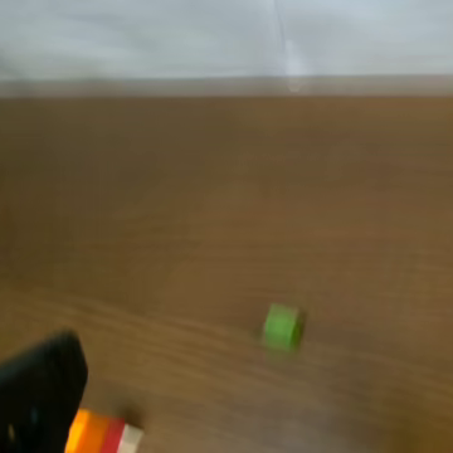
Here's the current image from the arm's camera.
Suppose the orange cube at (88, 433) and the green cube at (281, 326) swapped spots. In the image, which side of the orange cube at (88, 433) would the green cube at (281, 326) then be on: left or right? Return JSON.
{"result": "left"}

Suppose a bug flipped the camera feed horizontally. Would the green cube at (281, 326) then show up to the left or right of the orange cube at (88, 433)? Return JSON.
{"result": "left"}

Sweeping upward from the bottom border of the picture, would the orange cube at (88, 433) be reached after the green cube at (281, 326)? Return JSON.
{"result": "no"}

